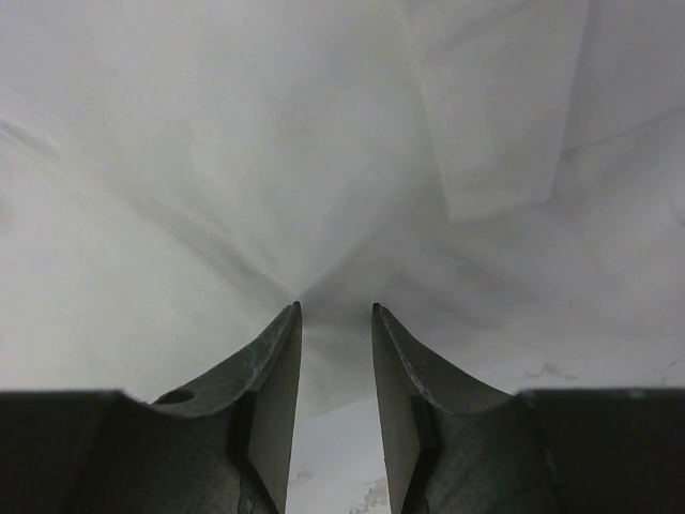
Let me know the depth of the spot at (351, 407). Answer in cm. Approximately 18.6 centimeters.
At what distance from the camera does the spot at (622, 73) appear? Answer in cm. Depth: 11.3 centimeters.
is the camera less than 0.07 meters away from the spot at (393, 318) No
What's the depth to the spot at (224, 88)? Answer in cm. It's about 11.9 centimeters away.
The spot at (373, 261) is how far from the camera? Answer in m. About 0.147 meters from the camera.
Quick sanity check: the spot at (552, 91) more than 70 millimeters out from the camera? Yes
